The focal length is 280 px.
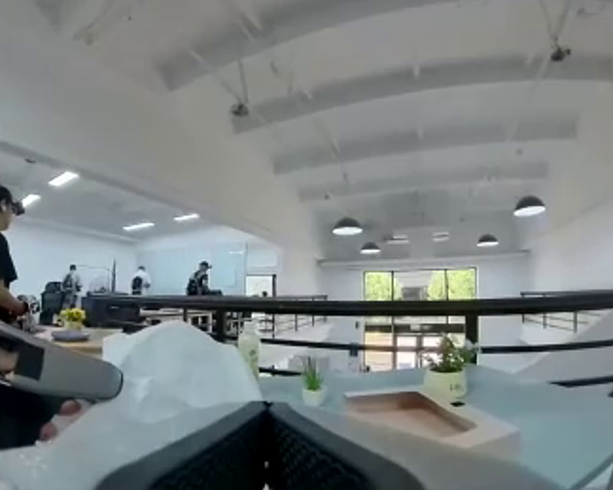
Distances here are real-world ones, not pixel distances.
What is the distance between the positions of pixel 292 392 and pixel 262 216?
189.57 inches

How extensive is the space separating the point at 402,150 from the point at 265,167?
8.464 feet

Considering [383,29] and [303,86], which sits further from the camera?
[303,86]

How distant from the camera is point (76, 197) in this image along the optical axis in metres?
4.911

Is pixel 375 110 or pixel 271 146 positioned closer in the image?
pixel 375 110

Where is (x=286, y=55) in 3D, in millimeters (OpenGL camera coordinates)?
(-183, 2202, -3040)

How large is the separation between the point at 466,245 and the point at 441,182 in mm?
1821

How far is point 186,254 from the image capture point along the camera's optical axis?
5.848 m

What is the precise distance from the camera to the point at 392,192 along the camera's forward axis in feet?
19.576

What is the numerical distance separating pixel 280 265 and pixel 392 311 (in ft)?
15.570

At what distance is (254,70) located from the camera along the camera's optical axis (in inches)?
126.46

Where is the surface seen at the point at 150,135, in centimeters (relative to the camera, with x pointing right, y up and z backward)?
(-185.0, 136.1, -307.5)

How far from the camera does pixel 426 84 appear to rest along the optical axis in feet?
11.161

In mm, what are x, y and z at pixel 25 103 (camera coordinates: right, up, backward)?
(-2352, 1288, -1663)

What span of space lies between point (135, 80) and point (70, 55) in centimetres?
83.4

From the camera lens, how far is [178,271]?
5751 mm

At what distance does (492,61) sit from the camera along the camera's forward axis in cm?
304.2

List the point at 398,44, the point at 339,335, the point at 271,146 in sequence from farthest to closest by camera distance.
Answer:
the point at 339,335, the point at 271,146, the point at 398,44

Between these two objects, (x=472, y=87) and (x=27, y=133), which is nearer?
(x=27, y=133)

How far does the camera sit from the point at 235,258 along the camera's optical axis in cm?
583.8

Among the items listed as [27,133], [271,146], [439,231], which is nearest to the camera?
[27,133]

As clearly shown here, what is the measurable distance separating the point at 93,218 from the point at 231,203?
326.2 cm

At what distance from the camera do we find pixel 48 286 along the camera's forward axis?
333.3 centimetres
